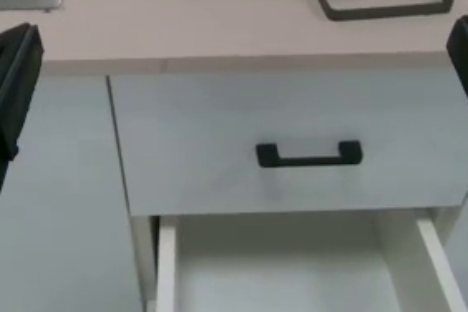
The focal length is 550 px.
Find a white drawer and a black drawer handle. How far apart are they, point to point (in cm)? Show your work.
White drawer: pixel (327, 276), depth ≈ 72.3 cm
Black drawer handle: pixel (349, 158), depth ≈ 52.2 cm
Difference in the image plane ≈ 18.8 cm
Depth difference = 72.3 − 52.2 = 20.1 cm
Straight-line distance = √(difference in the image plane² + depth difference²) = √(18.8² + 20.1²) = 27.5 cm
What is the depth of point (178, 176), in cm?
54.9
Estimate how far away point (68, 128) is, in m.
0.50
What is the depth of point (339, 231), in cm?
76.9
